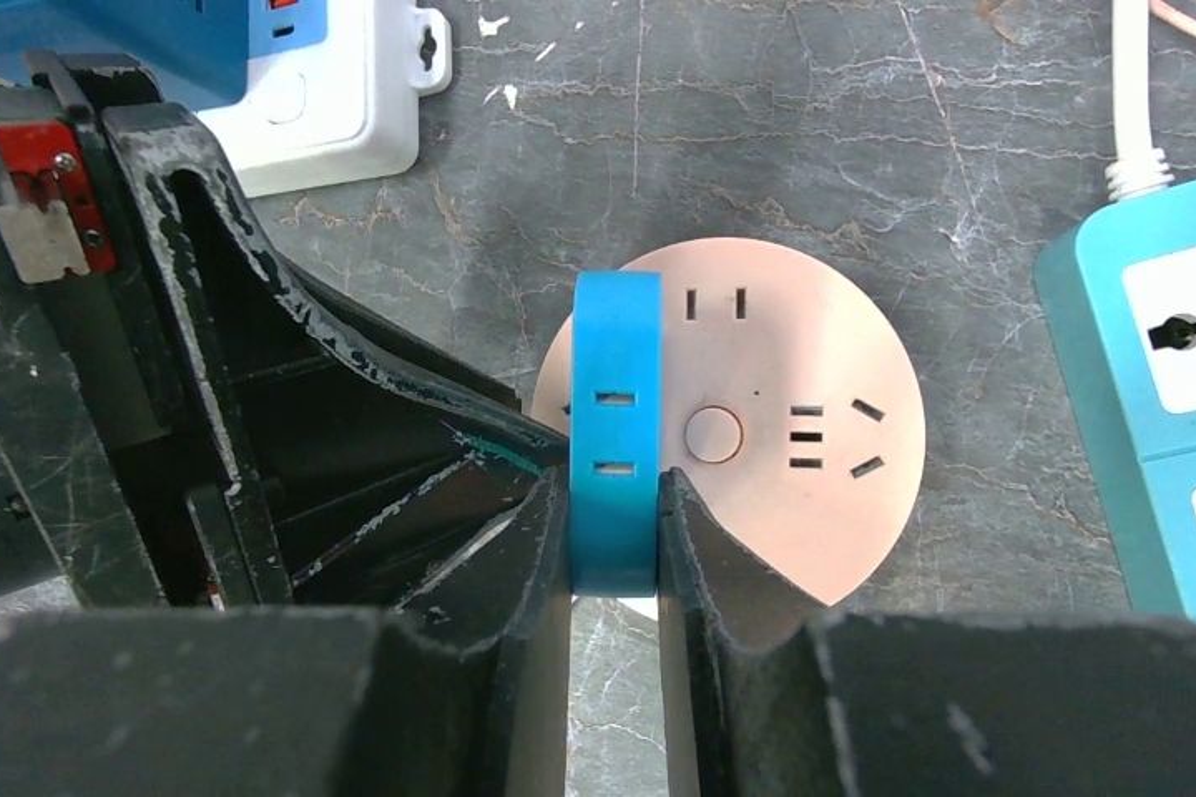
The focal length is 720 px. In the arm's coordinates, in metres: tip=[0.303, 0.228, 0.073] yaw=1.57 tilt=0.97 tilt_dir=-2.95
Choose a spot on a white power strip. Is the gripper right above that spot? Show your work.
White power strip: pixel (318, 128)
Where the gripper would land: (679, 469)
Offset right in the image: about -0.104 m
Offset up in the image: about 0.103 m
Image right, in the arm's axes = (cos(yaw), sin(yaw)) = (cos(1.57), sin(1.57)) = (0.001, 1.000)
Image up, in the arm's axes = (-sin(yaw), cos(yaw)) = (-1.000, 0.001)
Move = offset right * image right + offset up * image up = -0.104 * (0.001, 1.000) + 0.103 * (-1.000, 0.001) = (-0.103, -0.104) m
New position = tip + move = (0.303, 0.228) + (-0.103, -0.104) = (0.200, 0.124) m
Length of the move = sqrt((-0.103)^2 + (-0.104)^2) = 0.146 m
Lined up (within 0.02 m)? 0.146 >= 0.02, so no
